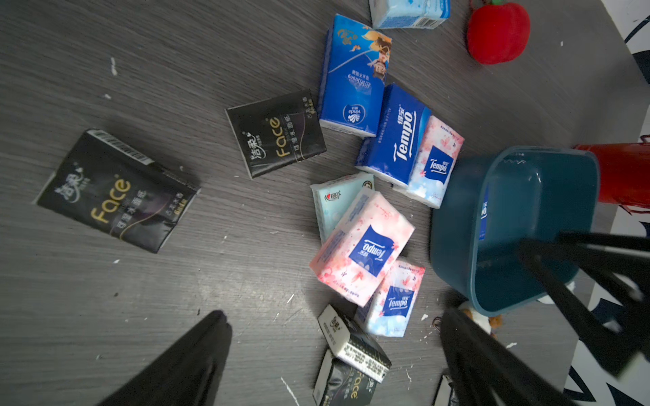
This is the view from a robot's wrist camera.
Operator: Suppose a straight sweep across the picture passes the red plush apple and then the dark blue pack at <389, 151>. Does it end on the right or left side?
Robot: Left.
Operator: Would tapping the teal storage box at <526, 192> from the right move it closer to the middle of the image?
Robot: Yes.
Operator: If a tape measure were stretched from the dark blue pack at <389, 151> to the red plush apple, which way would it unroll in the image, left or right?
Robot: Right.
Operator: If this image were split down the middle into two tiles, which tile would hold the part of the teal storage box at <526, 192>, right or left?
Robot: Right.
